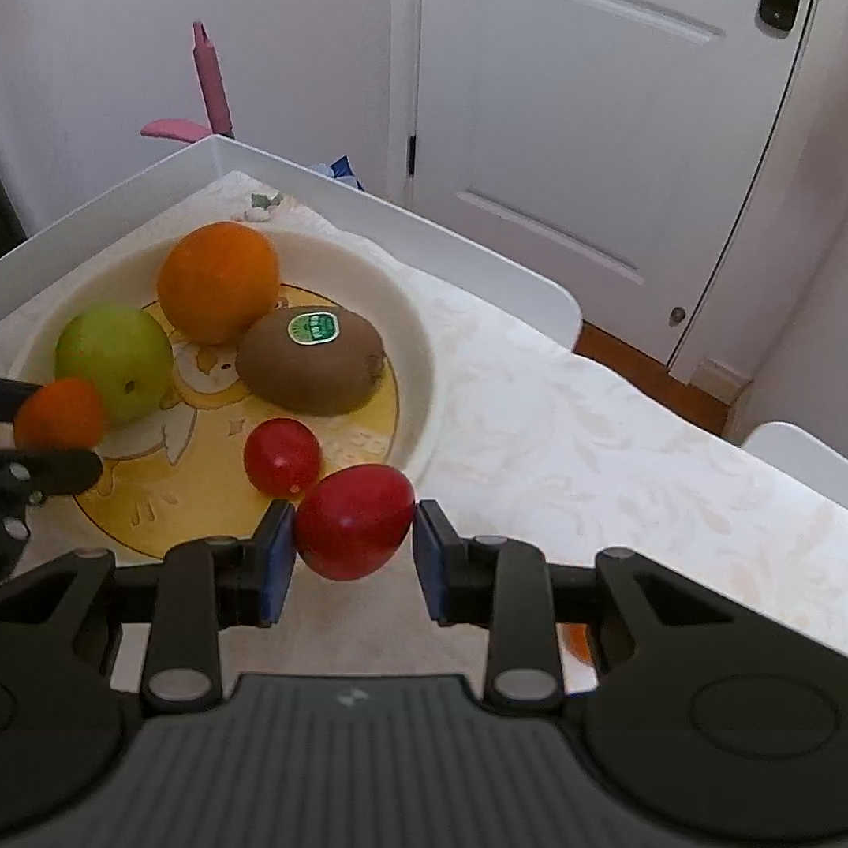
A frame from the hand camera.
Q: Which of the two gets the larger horizontal pixel coordinate, the apple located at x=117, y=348 or the kiwi?
[A] the kiwi
[B] the apple
A: [A] the kiwi
Q: If this photo is mirrored horizontally, which side of the apple will the kiwi be on, right or left?
[A] right
[B] left
A: [B] left
